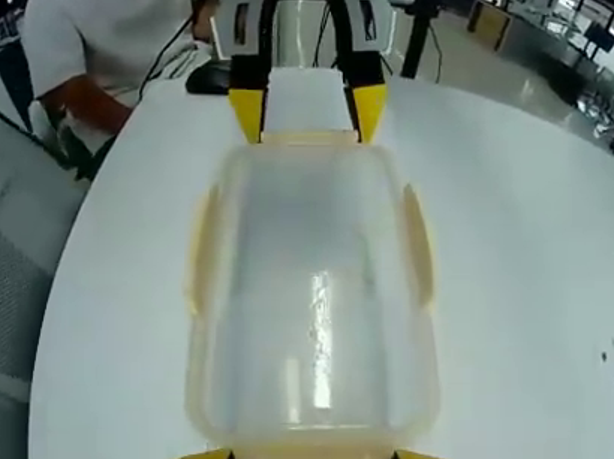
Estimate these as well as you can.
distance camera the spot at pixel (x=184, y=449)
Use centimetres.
17 centimetres or so.
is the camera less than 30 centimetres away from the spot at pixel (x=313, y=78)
No.
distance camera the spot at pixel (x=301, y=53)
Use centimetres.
That's 194 centimetres.
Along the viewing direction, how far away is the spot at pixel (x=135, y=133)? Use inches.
Roughly 15 inches.
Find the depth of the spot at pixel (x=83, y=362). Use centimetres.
Around 20 centimetres.
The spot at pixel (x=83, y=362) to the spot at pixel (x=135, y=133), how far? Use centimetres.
Close to 31 centimetres.
